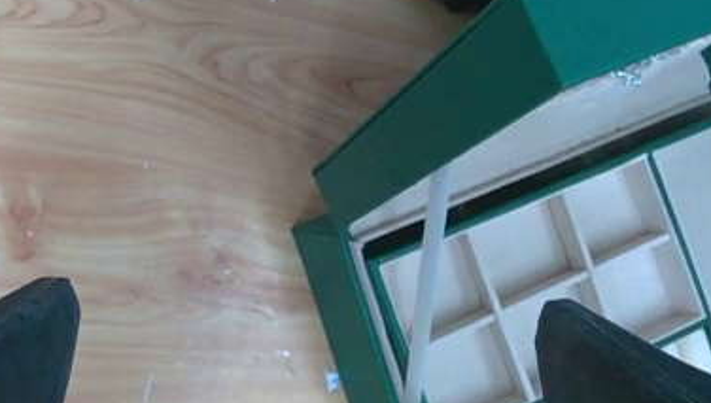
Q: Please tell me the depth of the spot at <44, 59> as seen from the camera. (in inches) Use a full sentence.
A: From the viewpoint of this photo, the spot at <44, 59> is 13.9 inches away.
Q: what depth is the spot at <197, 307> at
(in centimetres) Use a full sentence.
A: The spot at <197, 307> lies at roughly 38.3 centimetres from the camera.
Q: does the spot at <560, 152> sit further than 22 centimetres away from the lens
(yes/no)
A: yes
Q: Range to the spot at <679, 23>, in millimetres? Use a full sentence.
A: The z-distance from the camera to the spot at <679, 23> is 212 millimetres.
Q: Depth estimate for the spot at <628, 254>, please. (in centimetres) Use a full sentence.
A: Looking through the camera, the spot at <628, 254> is about 39.6 centimetres away.
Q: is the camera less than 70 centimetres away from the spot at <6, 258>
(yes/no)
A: yes
